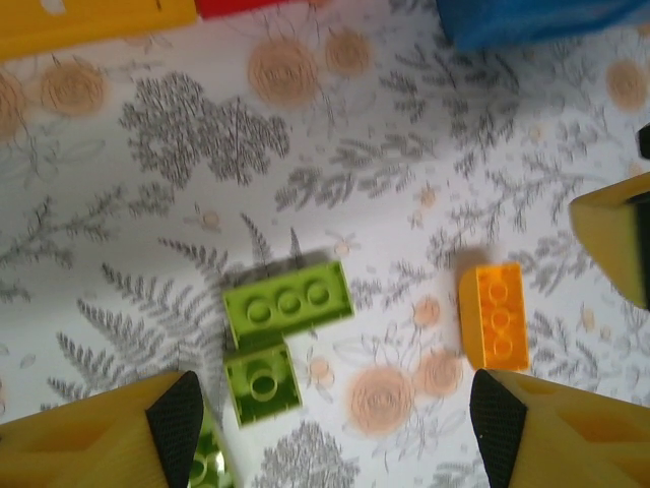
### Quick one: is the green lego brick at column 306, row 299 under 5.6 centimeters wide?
Yes.

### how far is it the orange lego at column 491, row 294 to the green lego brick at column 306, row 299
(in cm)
Roughly 10.7 centimeters.

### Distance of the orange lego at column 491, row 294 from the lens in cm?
Roughly 22.8 centimeters.

